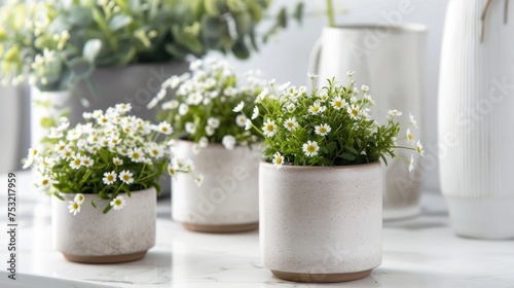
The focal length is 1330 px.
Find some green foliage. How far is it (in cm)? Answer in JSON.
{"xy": [325, 128], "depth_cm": 107.6}
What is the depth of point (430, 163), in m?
1.47
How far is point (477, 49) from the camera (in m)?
1.21
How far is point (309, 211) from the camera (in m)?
1.08
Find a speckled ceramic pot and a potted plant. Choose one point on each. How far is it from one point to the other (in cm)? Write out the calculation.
Speckled ceramic pot: pixel (321, 221), depth ≈ 107.8 cm
Potted plant: pixel (323, 180), depth ≈ 107.4 cm
Difference in the image plane ≈ 3.3 cm
Depth difference = 107.8 - 107.4 = 0.4 cm
Straight-line distance = √(difference in the image plane² + depth difference²) = √(3.3² + 0.4²) = 3.3 cm
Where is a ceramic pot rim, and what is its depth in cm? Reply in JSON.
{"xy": [321, 167], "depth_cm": 107.6}
